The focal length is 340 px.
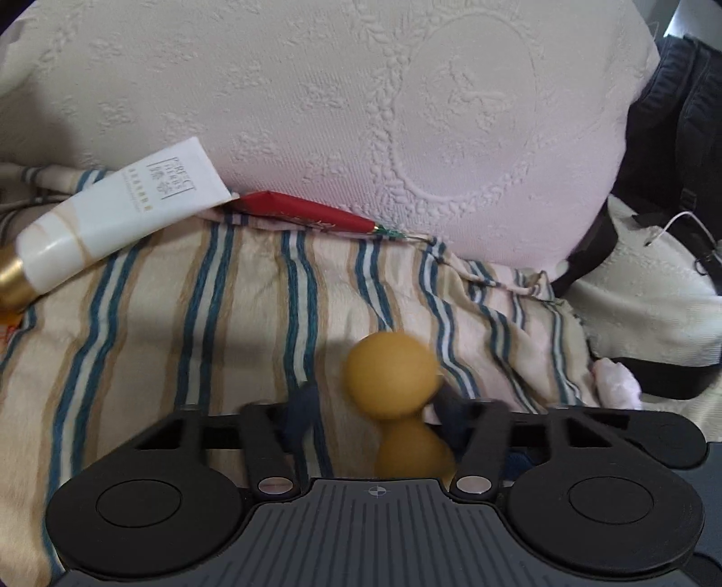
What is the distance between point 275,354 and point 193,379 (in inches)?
1.92

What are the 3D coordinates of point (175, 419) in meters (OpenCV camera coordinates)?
(-0.058, 0.033, 0.083)

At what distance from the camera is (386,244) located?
0.911 feet

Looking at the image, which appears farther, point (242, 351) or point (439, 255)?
point (439, 255)

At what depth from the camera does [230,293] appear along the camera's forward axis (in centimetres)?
19.3

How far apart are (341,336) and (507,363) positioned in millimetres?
149

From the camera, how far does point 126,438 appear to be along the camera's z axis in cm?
11.2

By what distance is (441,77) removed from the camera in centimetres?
20.8

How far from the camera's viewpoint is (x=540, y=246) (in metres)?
0.350

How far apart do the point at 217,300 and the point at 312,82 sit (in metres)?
0.156

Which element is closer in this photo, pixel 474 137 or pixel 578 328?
pixel 474 137

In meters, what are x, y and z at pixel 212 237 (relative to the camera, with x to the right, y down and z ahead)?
(-0.112, -0.049, 0.212)

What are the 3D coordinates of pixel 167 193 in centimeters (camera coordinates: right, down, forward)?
(-11.9, -6.6, 16.0)

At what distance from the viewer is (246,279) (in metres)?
0.205

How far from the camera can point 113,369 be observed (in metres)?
0.130

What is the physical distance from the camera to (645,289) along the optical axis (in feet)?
1.069

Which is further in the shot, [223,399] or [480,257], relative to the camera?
[480,257]

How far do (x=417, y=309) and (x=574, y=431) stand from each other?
0.183m

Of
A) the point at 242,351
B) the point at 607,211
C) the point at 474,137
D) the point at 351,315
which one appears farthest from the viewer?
the point at 607,211

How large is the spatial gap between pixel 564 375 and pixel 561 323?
0.223ft

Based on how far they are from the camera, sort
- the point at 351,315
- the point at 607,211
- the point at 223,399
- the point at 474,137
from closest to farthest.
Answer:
the point at 223,399 → the point at 351,315 → the point at 474,137 → the point at 607,211

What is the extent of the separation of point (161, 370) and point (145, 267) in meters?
0.066

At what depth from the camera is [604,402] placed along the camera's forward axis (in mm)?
276
